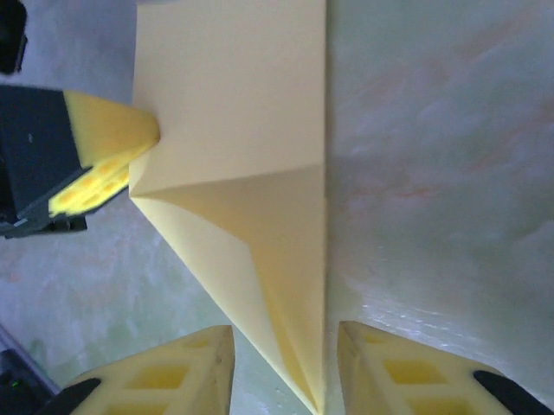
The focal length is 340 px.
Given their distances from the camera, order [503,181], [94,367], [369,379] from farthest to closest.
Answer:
[94,367]
[503,181]
[369,379]

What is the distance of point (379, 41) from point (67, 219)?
18.7 centimetres

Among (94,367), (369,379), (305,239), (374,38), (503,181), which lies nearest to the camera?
(369,379)

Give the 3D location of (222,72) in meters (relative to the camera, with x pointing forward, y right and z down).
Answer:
(0.166, -0.028, -0.067)

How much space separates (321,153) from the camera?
0.466 feet

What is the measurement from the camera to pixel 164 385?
0.240 feet

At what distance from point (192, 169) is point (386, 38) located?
0.106m

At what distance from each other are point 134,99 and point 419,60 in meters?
0.152

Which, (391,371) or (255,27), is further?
(255,27)

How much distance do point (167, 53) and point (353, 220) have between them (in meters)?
0.138

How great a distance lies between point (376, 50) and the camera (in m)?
0.126

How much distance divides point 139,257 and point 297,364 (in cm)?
14.0

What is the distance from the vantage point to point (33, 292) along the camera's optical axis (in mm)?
380

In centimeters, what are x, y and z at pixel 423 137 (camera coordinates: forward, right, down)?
(11.7, 5.0, -2.5)

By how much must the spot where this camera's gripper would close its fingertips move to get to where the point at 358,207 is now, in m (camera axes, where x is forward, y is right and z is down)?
(0.040, 0.030, -0.037)

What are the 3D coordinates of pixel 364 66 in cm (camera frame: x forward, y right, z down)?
(12.9, 3.3, -5.5)

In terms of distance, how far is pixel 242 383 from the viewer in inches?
6.99

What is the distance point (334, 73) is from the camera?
13.7cm

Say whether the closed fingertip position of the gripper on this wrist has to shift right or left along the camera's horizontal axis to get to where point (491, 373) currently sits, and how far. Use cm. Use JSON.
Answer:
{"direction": "right", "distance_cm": 3.8}

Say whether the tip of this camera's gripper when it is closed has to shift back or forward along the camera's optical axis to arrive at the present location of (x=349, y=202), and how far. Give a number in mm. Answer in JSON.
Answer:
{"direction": "forward", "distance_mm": 43}

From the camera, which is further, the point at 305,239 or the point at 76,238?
the point at 76,238

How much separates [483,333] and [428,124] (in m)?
0.072

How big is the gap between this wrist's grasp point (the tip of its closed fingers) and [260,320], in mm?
64

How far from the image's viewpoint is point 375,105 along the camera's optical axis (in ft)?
0.418

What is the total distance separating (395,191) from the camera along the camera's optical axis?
0.124m

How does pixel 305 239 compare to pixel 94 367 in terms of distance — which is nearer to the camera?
pixel 305 239

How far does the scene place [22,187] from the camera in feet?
0.464
